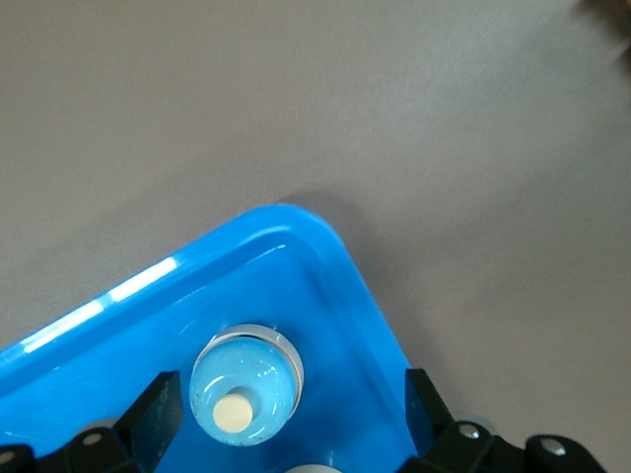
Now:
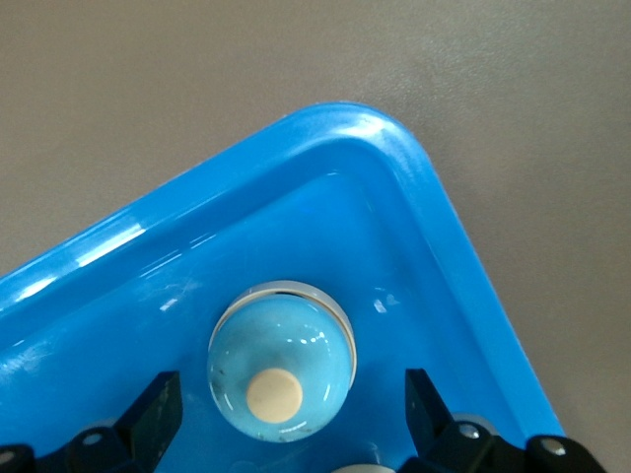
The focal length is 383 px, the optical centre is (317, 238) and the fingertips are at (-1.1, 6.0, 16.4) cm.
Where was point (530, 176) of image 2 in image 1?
[435, 244]
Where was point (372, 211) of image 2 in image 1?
[308, 275]
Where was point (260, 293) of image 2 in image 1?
[230, 335]
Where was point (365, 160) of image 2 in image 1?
[299, 241]
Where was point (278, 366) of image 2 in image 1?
[236, 392]
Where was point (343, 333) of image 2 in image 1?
[290, 365]
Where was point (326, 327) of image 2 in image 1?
[276, 362]
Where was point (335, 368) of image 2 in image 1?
[281, 391]
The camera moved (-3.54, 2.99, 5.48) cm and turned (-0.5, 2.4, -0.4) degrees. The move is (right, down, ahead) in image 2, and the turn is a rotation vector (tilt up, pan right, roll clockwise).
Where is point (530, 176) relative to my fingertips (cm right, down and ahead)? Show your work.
Same point in image 1: (435, 244)
Lens distortion: small
With the camera's turn undone = (435, 244) rotated by (0.5, -2.4, 0.4) degrees = (418, 241)
Shift in x = 418 − 530 = -112 px
Pixels from centre = 418 − 317 = 101 px
Depth = (focal length × move right − pixels from centre × move ahead) / shift = (383 × (-3.54) − 101 × 5.48) / (-112) = (-1355.82 − 553.48) / (-112) = -1909.3 / (-112) = 17.0 cm
Right of the camera = (x − centre x) × depth / focal length = (530 − 317) × 17.0 / 383 = 9.5 cm
Down from the camera = (y − centre y) × depth / focal length = (176 − 238) × 17.0 / 383 = -2.8 cm
Offset = (right, down, depth) − fingertips = (9.5, -2.8, 17.0) − (-1.1, 6.0, 16.4) = (10.6, -8.8, 0.6) cm
If I closed now, would that point be between the fingertips? no
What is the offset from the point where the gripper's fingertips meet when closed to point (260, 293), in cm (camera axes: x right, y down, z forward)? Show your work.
Same point in image 1: (230, 335)
Lens distortion: small
With the camera's turn undone = (230, 335) rotated by (0.5, -2.4, 0.4) degrees = (212, 332)
Shift in x = 212 − 260 = -48 px
Pixels from centre = 212 − 317 = -105 px
Depth = (focal length × move right − pixels from centre × move ahead) / shift = (383 × (-3.54) − (-105) × 5.48) / (-48) = (-1355.82 − (-575.4)) / (-48) = -780.42 / (-48) = 16.3 cm
Right of the camera = (x − centre x) × depth / focal length = (260 − 317) × 16.3 / 383 = -2.4 cm
Down from the camera = (y − centre y) × depth / focal length = (293 − 238) × 16.3 / 383 = 2.3 cm
Offset = (right, down, depth) − fingertips = (-2.4, 2.3, 16.3) − (-1.1, 6.0, 16.4) = (-1.3, -3.7, -0.1) cm
If I closed now, would that point be between the fingertips? no
